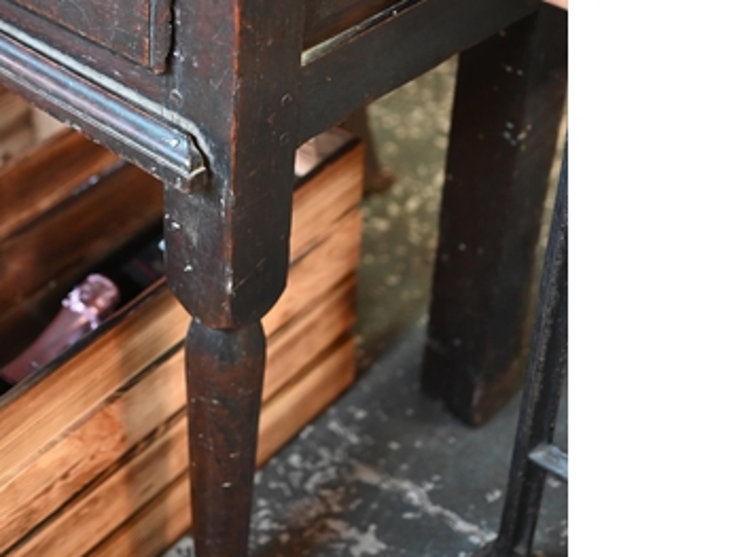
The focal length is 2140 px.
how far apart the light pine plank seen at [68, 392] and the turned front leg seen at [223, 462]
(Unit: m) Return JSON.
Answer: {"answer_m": 0.15}
